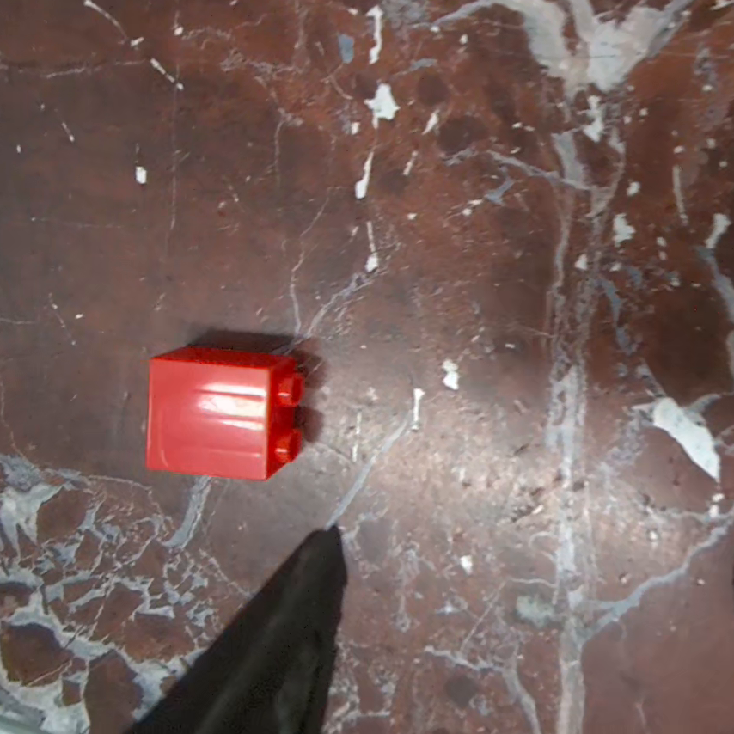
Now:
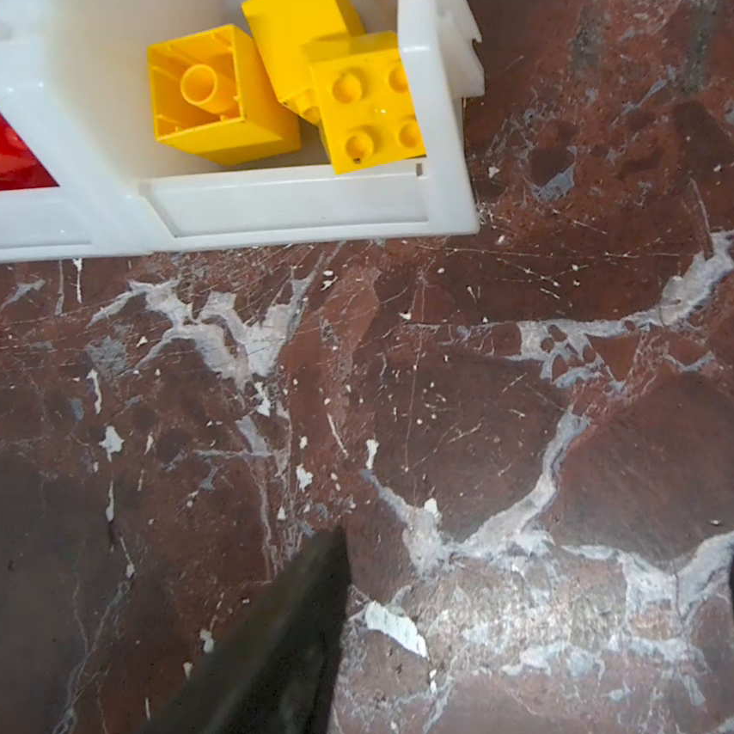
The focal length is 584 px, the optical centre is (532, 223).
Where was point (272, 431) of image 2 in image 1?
[596, 161]
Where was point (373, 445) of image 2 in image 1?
[722, 222]
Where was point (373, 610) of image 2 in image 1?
[665, 407]
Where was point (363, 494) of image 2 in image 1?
[692, 274]
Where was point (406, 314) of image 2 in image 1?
out of view
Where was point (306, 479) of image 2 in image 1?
[625, 232]
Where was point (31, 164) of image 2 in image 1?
out of view
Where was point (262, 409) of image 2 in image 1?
[591, 131]
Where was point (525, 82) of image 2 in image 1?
out of view
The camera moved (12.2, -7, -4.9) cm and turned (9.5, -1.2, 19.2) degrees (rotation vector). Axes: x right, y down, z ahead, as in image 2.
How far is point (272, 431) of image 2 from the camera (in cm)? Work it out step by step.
Match in image 1: (596, 161)
Lens distortion: small, but non-square pixels can throw off triangulation
Depth by eye ≈ 22.6 cm
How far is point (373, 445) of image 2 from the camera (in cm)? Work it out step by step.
Match in image 1: (722, 222)
Lens distortion: small, but non-square pixels can throw off triangulation
Depth by eye ≈ 22.0 cm
